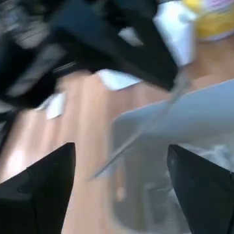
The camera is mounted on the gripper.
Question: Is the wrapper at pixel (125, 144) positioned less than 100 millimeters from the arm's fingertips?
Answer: No.

